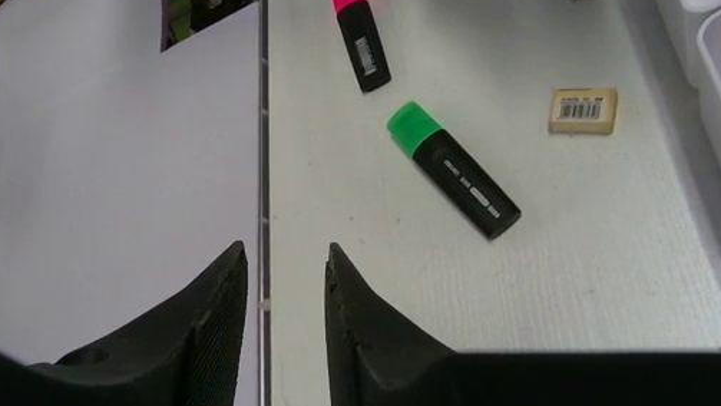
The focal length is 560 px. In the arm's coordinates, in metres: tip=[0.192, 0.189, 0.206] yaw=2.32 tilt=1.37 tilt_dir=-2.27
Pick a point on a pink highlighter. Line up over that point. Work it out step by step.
Pink highlighter: at (354, 13)
Going straight down, the gripper lands at: (487, 361)
Offset right in the picture ≈ -0.059 m
Offset up in the picture ≈ 0.255 m
Picture right, in the arm's axes = (cos(yaw), sin(yaw)) = (cos(2.32), sin(2.32)) = (-0.681, 0.732)
Picture up, in the arm's axes = (-sin(yaw), cos(yaw)) = (-0.732, -0.681)
Move = offset right * picture right + offset up * picture up = -0.059 * (-0.681, 0.732) + 0.255 * (-0.732, -0.681) = (-0.146, -0.217) m
Goal = tip + move = (0.192, 0.189) + (-0.146, -0.217) = (0.046, -0.028) m
Length of the move = sqrt((-0.146)^2 + (-0.217)^2) = 0.262 m
Already lined up (within 0.02 m)? 0.262 >= 0.02, so no
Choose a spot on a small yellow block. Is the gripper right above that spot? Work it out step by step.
Small yellow block: at (581, 111)
Going straight down, the gripper lands at: (487, 361)
Offset right in the picture ≈ 0.073 m
Offset up in the picture ≈ 0.124 m
Picture right, in the arm's axes = (cos(yaw), sin(yaw)) = (cos(2.32), sin(2.32)) = (-0.681, 0.732)
Picture up, in the arm's axes = (-sin(yaw), cos(yaw)) = (-0.732, -0.681)
Move = offset right * picture right + offset up * picture up = 0.073 * (-0.681, 0.732) + 0.124 * (-0.732, -0.681) = (-0.140, -0.031) m
Goal = tip + move = (0.192, 0.189) + (-0.140, -0.031) = (0.052, 0.158) m
Length of the move = sqrt((-0.140)^2 + (-0.031)^2) = 0.143 m
Lined up (within 0.02 m)? 0.143 >= 0.02, so no
